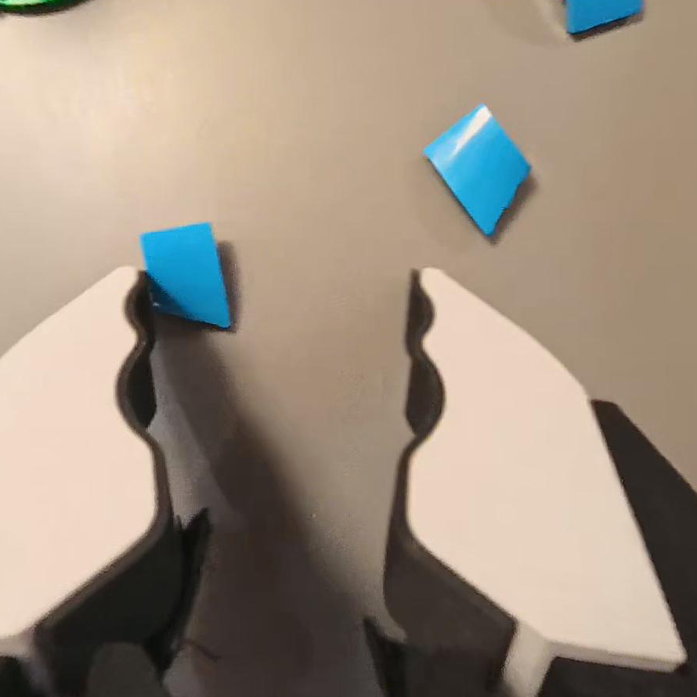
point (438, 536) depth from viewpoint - 2.9 inches
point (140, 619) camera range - 2.8 inches
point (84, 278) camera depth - 5.7 inches
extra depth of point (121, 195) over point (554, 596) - 2.9 inches
